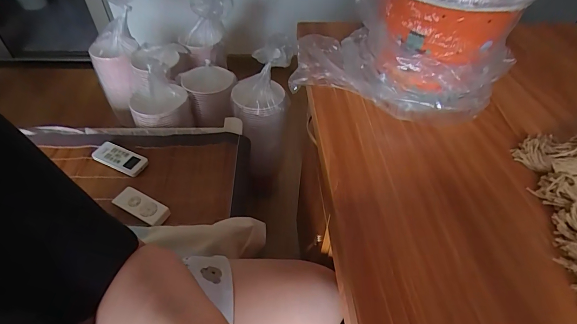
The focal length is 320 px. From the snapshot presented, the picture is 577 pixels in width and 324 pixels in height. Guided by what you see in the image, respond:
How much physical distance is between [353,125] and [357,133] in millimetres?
12

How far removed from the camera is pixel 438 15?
33.9 centimetres

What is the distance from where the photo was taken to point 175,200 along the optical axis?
692 millimetres

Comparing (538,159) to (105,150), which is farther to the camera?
(105,150)

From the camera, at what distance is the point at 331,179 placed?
0.329 m

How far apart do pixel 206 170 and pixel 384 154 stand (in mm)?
473

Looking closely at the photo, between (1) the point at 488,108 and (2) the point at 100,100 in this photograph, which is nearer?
(1) the point at 488,108

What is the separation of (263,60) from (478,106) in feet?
1.948

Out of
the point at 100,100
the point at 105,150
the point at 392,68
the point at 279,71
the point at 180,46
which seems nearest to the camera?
the point at 392,68

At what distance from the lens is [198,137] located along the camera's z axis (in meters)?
0.826

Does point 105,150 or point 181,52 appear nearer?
point 105,150

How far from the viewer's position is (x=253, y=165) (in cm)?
107.6

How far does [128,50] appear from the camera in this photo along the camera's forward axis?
1.042m

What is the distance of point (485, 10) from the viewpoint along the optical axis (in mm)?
324

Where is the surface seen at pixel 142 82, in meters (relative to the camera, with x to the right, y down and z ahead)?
(-0.464, -0.252, 1.019)

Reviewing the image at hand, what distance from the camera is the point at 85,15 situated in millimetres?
2027

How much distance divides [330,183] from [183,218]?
45.2 cm

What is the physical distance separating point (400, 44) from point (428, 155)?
13.3 cm

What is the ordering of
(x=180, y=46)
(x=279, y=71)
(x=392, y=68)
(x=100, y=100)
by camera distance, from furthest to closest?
(x=100, y=100) → (x=180, y=46) → (x=279, y=71) → (x=392, y=68)

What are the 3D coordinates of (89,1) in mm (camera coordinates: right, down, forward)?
(-833, -672, 1337)

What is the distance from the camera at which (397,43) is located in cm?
37.0

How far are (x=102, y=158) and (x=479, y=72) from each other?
75.7cm

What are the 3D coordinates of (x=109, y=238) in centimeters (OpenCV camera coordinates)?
(-17.5, 7.5, 31.3)
